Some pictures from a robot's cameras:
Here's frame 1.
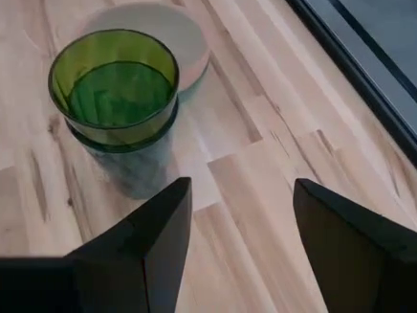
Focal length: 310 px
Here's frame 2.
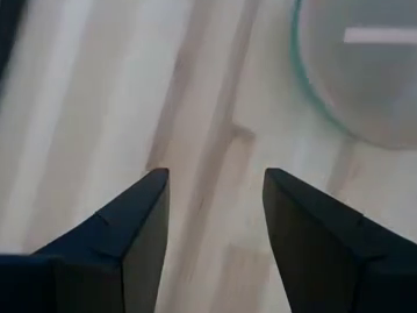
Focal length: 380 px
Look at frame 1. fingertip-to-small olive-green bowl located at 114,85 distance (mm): 194
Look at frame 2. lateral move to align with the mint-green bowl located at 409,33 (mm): 192 right
